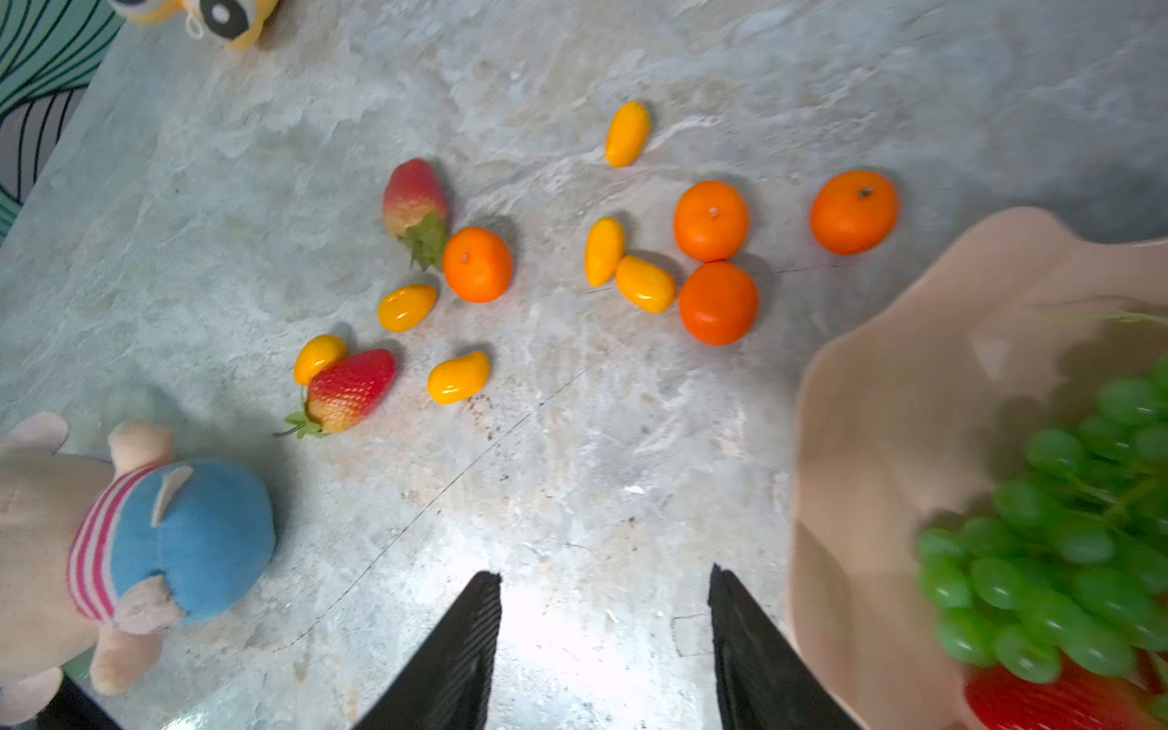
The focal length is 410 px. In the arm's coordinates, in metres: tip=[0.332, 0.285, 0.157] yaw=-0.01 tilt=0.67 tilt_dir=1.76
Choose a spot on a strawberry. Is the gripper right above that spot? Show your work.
Strawberry: at (1062, 701)
Where the gripper would land: (635, 507)
Error right in the picture ≈ 0.163 m
Error up in the picture ≈ -0.055 m
Picture right, in the arm's axes = (cos(yaw), sin(yaw)) = (cos(-0.01), sin(-0.01)) = (1.000, -0.010)
Picture up, in the arm's axes = (-sin(yaw), cos(yaw)) = (0.010, 1.000)
Move = error right · picture right + error up · picture up = 0.163 · (1.000, -0.010) + (-0.055) · (0.010, 1.000) = (0.162, -0.057) m
Target = tip + move = (0.332, 0.285) + (0.162, -0.057) = (0.494, 0.228) m
Distance to move = √(0.162² + (-0.057)²) = 0.172 m
Lined up (within 0.02 m)? 0.172 ≥ 0.02, so no
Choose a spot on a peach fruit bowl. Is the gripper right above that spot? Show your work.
Peach fruit bowl: at (898, 403)
Where the gripper would land: (635, 507)
Error right in the picture ≈ 0.132 m
Error up in the picture ≈ 0.053 m
Picture right, in the arm's axes = (cos(yaw), sin(yaw)) = (cos(-0.01), sin(-0.01)) = (1.000, -0.010)
Picture up, in the arm's axes = (-sin(yaw), cos(yaw)) = (0.010, 1.000)
Move = error right · picture right + error up · picture up = 0.132 · (1.000, -0.010) + 0.053 · (0.010, 1.000) = (0.133, 0.052) m
Target = tip + move = (0.332, 0.285) + (0.133, 0.052) = (0.465, 0.337) m
Distance to move = √(0.133² + 0.052²) = 0.143 m
Lined up (within 0.02 m)? 0.143 ≥ 0.02, so no
